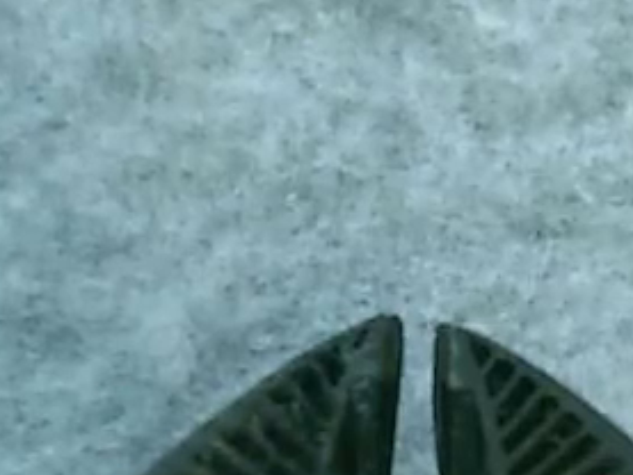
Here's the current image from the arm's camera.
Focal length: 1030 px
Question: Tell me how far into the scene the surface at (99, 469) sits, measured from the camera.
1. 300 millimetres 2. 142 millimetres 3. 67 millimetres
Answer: 2. 142 millimetres

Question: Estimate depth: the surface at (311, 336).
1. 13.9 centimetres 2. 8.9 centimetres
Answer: 1. 13.9 centimetres

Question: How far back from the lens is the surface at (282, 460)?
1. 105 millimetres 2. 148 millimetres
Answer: 1. 105 millimetres

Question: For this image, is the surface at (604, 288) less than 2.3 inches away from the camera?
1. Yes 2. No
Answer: 2. No

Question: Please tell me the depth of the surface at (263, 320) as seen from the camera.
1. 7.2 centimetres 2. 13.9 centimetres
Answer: 2. 13.9 centimetres

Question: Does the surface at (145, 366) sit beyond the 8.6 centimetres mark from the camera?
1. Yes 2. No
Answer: 1. Yes

